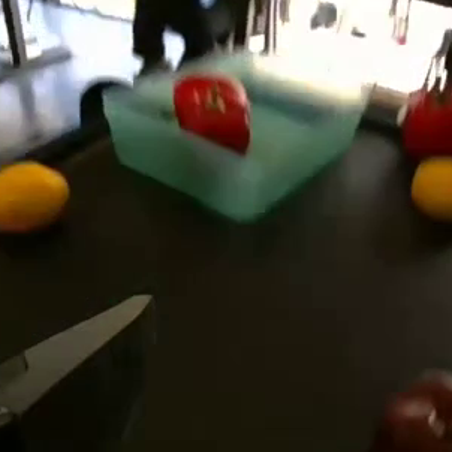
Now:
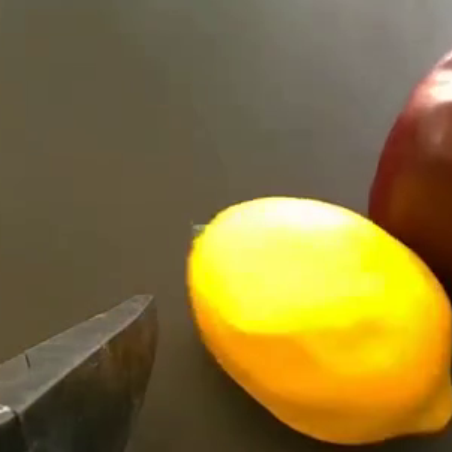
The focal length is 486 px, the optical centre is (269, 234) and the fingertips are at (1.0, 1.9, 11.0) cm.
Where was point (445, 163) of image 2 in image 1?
[407, 451]
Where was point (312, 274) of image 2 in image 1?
out of view
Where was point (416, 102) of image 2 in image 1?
[395, 413]
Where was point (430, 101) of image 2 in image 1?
[401, 415]
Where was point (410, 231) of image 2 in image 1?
out of view
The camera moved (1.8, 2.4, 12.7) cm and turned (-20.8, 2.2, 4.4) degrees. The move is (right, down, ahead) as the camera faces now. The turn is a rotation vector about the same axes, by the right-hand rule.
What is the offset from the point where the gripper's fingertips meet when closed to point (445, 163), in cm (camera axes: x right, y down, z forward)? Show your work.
Match in image 1: (407, 451)
Lens distortion: small
With the camera's turn undone = (407, 451) rotated by (20.8, -2.2, -4.4) degrees = (385, 252)
Disparity in y = 252 - 163 = 89 px
Pixels from centre = 252 - 234 = 18 px
Depth = (focal length * move down - pixels from centre * move ahead) / disparity = (486 * 2.4 - 18 * 12.7) / 89 = (1166.4 - 228.6) / 89 = 937.8 / 89 = 10.5 cm
Right of the camera = (x - centre x) * depth / focal length = (445 - 269) * 10.5 / 486 = 3.8 cm
Down from the camera = (y - centre y) * depth / focal length = (163 - 234) * 10.5 / 486 = -1.5 cm
From the fingertips = (right, down, depth) - fingertips = (3.8, -1.5, 10.5) - (1.0, 1.9, 11.0) = (2.8, -3.4, -0.5) cm
Would the fingertips close on that exact spot? no
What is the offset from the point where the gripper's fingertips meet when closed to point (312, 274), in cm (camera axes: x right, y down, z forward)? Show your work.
Match in image 1: out of view, so can't triangulate
Depth: about 10.2 cm
Right of the camera = (x - centre x) * depth / focal length = (312 - 269) * 10.2 / 486 = 0.9 cm
Down from the camera = (y - centre y) * depth / focal length = (274 - 234) * 10.2 / 486 = 0.8 cm
From the fingertips = (right, down, depth) - fingertips = (0.9, 0.8, 10.2) - (1.0, 1.9, 11.0) = (-0.1, -1.1, -0.8) cm
Would the fingertips close on that exact spot? maybe
